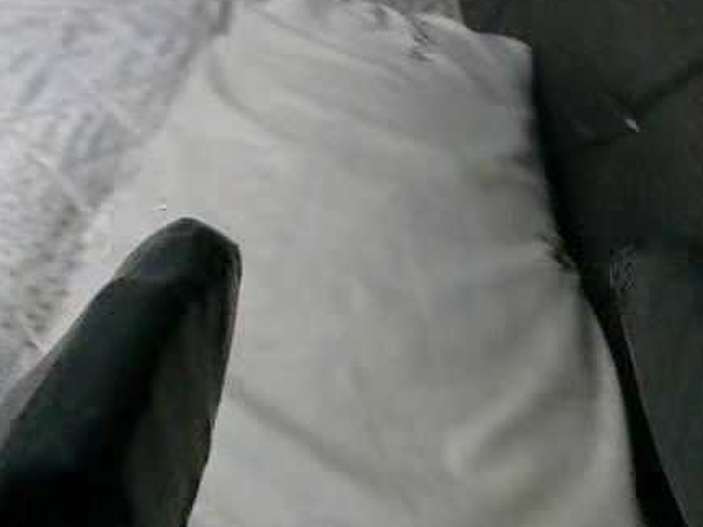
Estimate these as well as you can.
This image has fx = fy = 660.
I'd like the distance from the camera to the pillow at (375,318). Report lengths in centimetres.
31.4 centimetres
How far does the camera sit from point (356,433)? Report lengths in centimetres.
27.7 centimetres
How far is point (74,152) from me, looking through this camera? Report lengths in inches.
24.9 inches
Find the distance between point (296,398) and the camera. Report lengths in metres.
0.288 metres
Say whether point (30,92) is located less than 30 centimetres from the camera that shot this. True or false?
false
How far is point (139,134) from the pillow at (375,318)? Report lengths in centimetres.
44.1 centimetres
